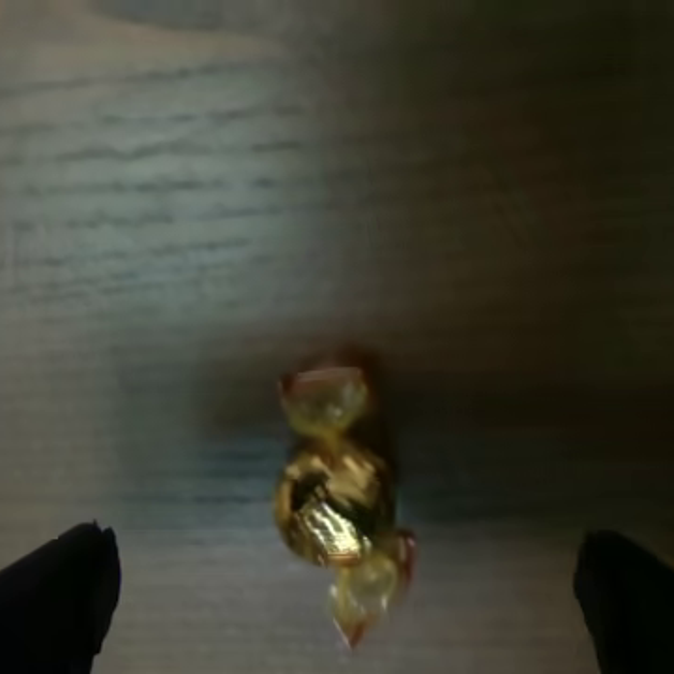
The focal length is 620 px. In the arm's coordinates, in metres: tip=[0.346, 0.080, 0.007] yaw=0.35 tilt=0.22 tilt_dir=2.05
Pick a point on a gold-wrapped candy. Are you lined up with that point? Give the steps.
Gold-wrapped candy: at (336, 495)
Where the gripper would land: (357, 512)
Gap right in the picture ~ -0.003 m
Gap up in the picture ~ 0.002 m
Picture right, in the arm's axes = (cos(yaw), sin(yaw)) = (cos(0.35), sin(0.35)) = (0.939, 0.343)
Picture up, in the arm's axes = (-sin(yaw), cos(yaw)) = (-0.343, 0.939)
Move = gap right * picture right + gap up * picture up = -0.003 * (0.939, 0.343) + 0.002 * (-0.343, 0.939) = (-0.004, 0.001) m
Goal = tip + move = (0.346, 0.080) + (-0.004, 0.001) = (0.342, 0.081) m
Distance to move = sqrt((-0.004)**2 + 0.001**2) = 0.004 m
Lined up (within 0.02 m)? 0.004 < 0.02, so yes
